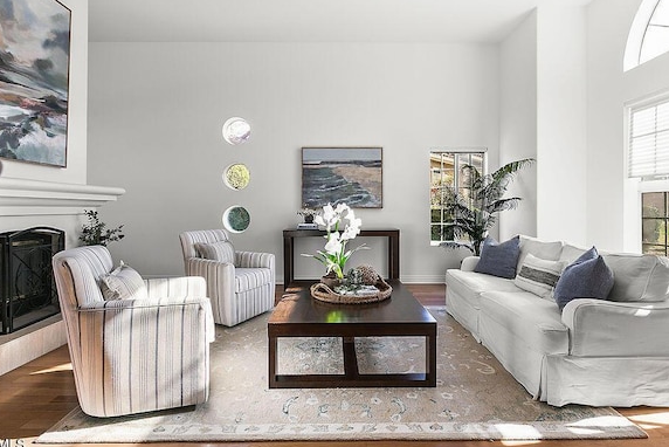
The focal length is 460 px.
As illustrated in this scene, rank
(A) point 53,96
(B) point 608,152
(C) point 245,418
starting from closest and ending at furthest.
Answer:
1. (C) point 245,418
2. (A) point 53,96
3. (B) point 608,152

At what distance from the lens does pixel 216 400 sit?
257 centimetres

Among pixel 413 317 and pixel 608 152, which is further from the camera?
pixel 608 152

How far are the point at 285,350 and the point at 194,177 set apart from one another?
3625 mm

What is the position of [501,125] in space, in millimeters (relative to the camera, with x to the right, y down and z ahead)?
(2290, -1341, 6212)

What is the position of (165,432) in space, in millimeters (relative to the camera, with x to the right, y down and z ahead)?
(-798, 987, 2206)

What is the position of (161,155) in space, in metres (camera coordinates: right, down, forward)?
(-2.34, -0.93, 6.29)

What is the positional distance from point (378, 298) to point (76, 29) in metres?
3.69

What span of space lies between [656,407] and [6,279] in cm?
420

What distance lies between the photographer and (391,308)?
3.00 m

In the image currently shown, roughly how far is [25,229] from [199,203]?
2772mm

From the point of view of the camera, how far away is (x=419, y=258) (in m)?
6.31

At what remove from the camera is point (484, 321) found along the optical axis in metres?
3.38

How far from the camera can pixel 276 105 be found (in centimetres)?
624

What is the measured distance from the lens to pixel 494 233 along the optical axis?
6.40 metres

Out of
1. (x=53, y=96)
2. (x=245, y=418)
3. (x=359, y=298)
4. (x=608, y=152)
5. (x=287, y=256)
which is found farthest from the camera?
(x=287, y=256)

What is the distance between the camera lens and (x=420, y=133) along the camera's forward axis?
625 centimetres

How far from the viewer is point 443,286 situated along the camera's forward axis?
20.0 feet

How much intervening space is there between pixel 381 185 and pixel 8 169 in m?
4.16

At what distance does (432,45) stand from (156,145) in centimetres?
401

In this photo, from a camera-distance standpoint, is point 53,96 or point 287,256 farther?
point 287,256

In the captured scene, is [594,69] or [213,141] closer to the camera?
[594,69]

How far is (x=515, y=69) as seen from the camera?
225 inches
